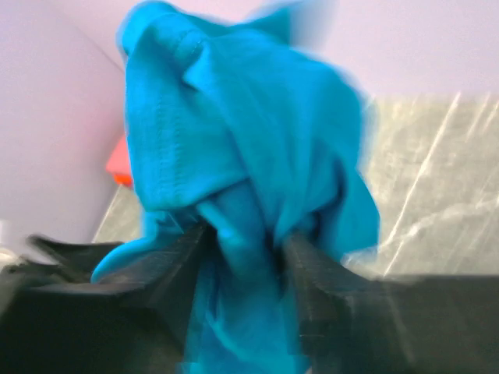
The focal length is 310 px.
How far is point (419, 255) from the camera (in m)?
0.477
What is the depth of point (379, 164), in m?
0.568
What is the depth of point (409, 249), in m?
0.486
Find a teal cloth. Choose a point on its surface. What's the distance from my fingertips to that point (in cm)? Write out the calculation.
Where the fingertips would meet: at (244, 223), depth ≈ 14.9 cm
Teal cloth: at (245, 128), depth ≈ 11.9 cm
Ahead = object depth − fingertip depth = 11.9 − 14.9 = -3.0 cm
Right of the fingertips ≈ 0.1 cm
Down from the fingertips ≈ -4.0 cm
Straight-line distance = √(ahead² + right² + down²) = √((-3.0)² + 0.1² + (-4.0)²) = 5.0 cm
